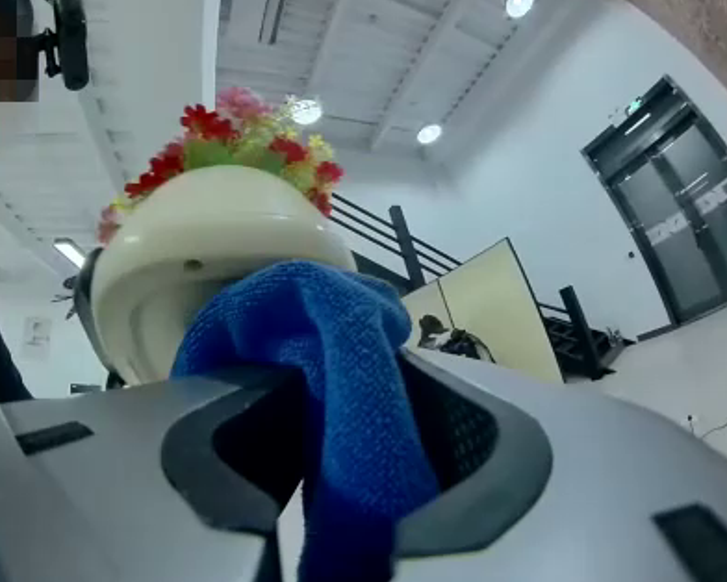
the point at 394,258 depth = 4.4 metres
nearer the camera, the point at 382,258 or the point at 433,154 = The point at 382,258
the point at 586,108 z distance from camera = 3.2 metres
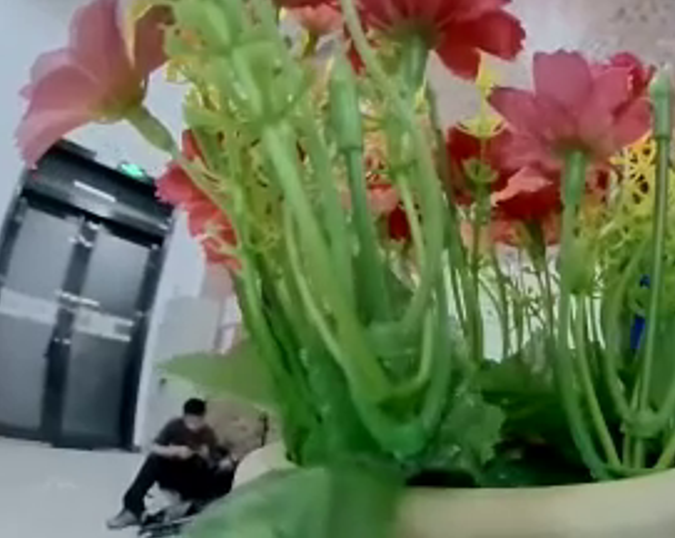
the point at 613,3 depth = 1.9 metres
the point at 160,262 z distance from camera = 5.0 metres
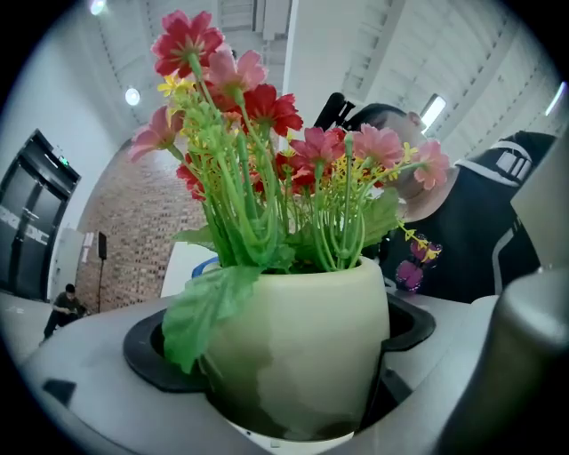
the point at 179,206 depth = 1.7 metres
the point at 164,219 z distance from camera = 1.6 metres
